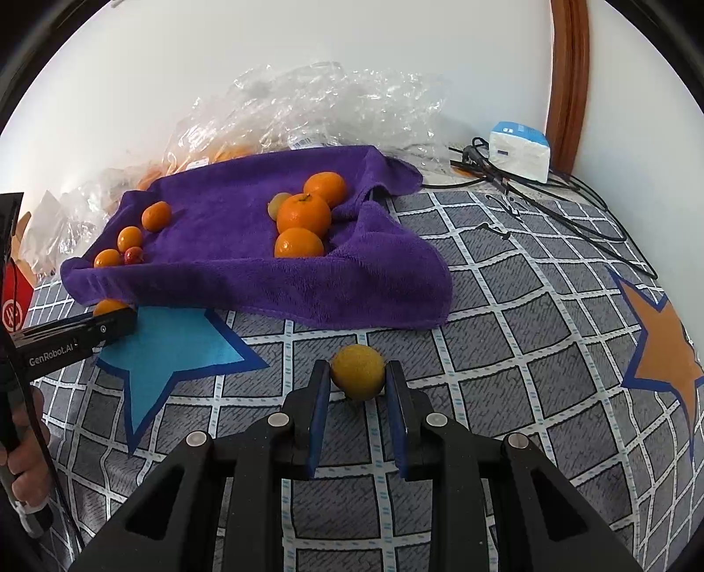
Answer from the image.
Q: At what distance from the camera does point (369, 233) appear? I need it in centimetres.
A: Somewhere near 14.9 centimetres.
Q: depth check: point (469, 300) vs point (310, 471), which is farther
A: Point (469, 300) sits farther back.
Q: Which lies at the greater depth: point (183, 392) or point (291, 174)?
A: Point (291, 174) is further away.
